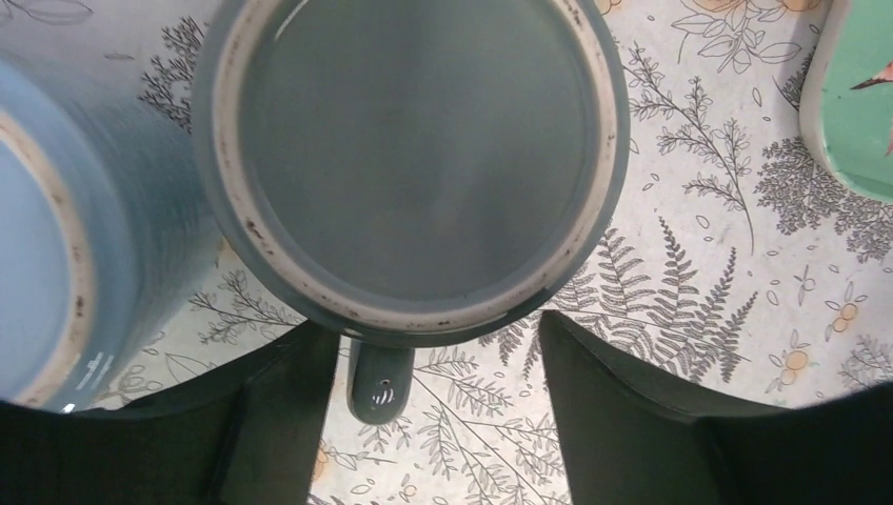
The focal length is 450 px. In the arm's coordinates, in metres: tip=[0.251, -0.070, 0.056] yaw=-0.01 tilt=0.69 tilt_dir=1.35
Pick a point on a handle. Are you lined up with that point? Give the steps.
Handle: pixel (379, 376)
Where the gripper would land if lowered straight down: (424, 278)
Gap right in the picture: about -0.021 m
Gap up in the picture: about -0.004 m
Picture right, in the arm's axes = (cos(yaw), sin(yaw)) = (cos(-0.01), sin(-0.01)) = (1.000, -0.010)
Picture up, in the arm's axes = (-sin(yaw), cos(yaw)) = (0.010, 1.000)
Move = gap right * picture right + gap up * picture up = -0.021 * (1.000, -0.010) + (-0.004) * (0.010, 1.000) = (-0.021, -0.004) m
Goal = tip + move = (0.251, -0.070) + (-0.021, -0.004) = (0.230, -0.074) m
Distance to move = sqrt((-0.021)^2 + (-0.004)^2) = 0.021 m
Lined up (within 0.02 m)? 0.021 >= 0.02, so no
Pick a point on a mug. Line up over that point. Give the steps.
Mug: pixel (411, 125)
Where the gripper would land if lowered straight down: (424, 278)
Gap right in the picture: about -0.014 m
Gap up in the picture: about 0.057 m
Picture right, in the arm's axes = (cos(yaw), sin(yaw)) = (cos(-0.01), sin(-0.01)) = (1.000, -0.010)
Picture up, in the arm's axes = (-sin(yaw), cos(yaw)) = (0.010, 1.000)
Move = gap right * picture right + gap up * picture up = -0.014 * (1.000, -0.010) + 0.057 * (0.010, 1.000) = (-0.013, 0.057) m
Goal = tip + move = (0.251, -0.070) + (-0.013, 0.057) = (0.238, -0.013) m
Distance to move = sqrt((-0.013)^2 + 0.057^2) = 0.058 m
Lined up before moving (within 0.02 m)? 0.058 >= 0.02, so no
